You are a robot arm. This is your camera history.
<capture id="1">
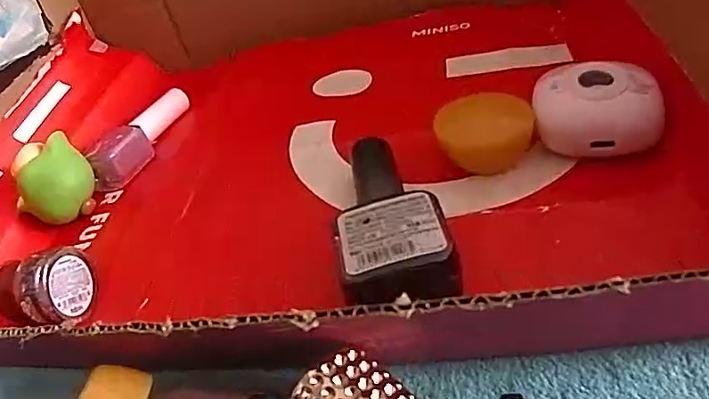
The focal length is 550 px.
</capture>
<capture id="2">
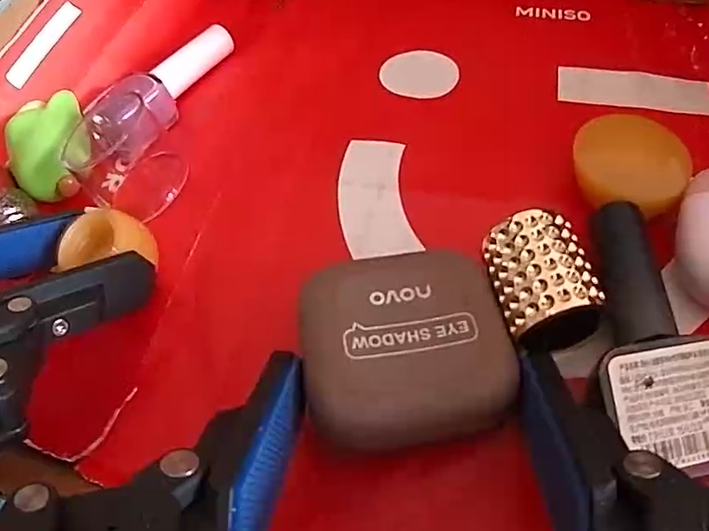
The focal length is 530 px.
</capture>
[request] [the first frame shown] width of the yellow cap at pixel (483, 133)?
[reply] 3.7 cm
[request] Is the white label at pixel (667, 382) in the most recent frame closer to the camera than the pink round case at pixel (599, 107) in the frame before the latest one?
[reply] Yes
